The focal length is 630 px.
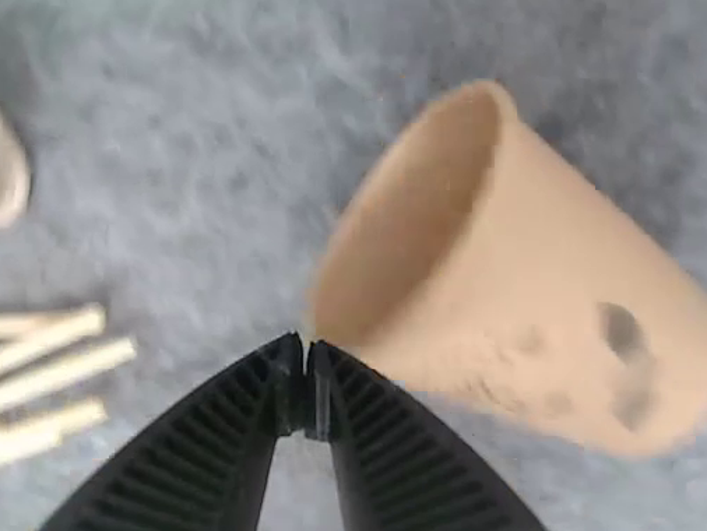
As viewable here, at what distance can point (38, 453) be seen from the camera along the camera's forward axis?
0.231m

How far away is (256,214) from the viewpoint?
187 millimetres

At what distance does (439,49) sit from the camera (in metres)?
0.162

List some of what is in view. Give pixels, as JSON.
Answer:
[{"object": "paper cup", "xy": [520, 301]}]

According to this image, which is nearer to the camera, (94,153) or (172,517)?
(172,517)

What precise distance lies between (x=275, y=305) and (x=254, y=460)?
9.9cm

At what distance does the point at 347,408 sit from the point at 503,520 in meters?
0.035

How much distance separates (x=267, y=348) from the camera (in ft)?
0.412

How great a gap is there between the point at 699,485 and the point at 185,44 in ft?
0.741

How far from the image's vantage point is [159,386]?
216 millimetres

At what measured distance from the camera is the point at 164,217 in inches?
7.43

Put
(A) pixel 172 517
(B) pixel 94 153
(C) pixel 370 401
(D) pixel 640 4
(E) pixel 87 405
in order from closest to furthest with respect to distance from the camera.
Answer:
(A) pixel 172 517
(C) pixel 370 401
(D) pixel 640 4
(B) pixel 94 153
(E) pixel 87 405

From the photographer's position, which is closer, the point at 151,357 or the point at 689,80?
the point at 689,80

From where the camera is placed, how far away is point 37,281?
0.657 feet

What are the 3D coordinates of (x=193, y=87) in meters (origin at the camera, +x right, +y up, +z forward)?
(-0.043, 0.048, 0.170)

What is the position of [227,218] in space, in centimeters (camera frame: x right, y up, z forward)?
(-3.8, 1.4, 18.8)

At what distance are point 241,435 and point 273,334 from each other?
0.103 metres

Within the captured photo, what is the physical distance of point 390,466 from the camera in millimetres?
96
